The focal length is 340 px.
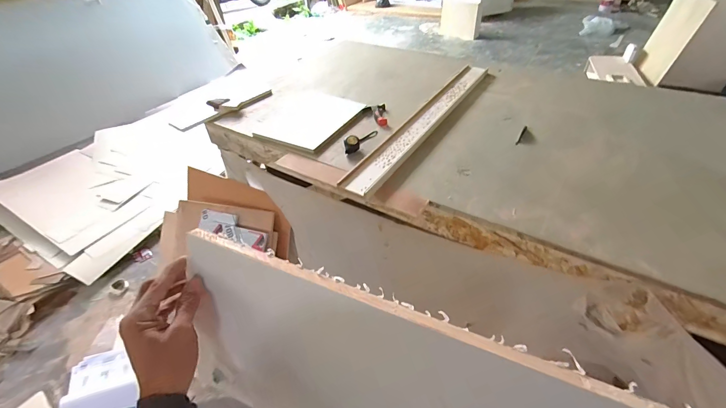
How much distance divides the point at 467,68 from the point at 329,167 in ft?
3.230

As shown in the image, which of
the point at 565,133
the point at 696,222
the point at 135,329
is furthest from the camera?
the point at 565,133

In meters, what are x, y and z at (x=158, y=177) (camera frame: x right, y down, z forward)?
(-1.336, -0.175, 2.224)

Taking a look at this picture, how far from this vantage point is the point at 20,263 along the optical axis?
5.647ft

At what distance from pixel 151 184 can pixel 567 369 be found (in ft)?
7.979

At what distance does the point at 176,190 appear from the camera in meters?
2.199

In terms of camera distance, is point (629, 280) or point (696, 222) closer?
point (629, 280)

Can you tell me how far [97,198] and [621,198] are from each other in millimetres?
2644

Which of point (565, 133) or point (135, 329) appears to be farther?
point (565, 133)

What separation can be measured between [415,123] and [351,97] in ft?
1.593

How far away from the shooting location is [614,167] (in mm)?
1152

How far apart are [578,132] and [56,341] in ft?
7.685

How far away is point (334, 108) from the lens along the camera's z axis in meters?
1.483

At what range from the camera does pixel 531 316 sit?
1.331 m

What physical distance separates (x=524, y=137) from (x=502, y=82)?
0.528 meters

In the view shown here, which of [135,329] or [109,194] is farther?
[109,194]

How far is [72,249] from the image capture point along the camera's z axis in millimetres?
1785

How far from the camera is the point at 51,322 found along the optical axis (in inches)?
61.70

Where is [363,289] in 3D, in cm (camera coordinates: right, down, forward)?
(0.1, 9.2, 36.8)

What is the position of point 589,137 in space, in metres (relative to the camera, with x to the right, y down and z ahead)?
(0.805, -0.237, 1.210)

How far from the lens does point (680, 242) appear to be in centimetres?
101.7

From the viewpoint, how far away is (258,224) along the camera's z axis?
1561 mm

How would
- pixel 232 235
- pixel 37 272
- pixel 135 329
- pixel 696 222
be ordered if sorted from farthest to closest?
pixel 37 272 → pixel 232 235 → pixel 696 222 → pixel 135 329
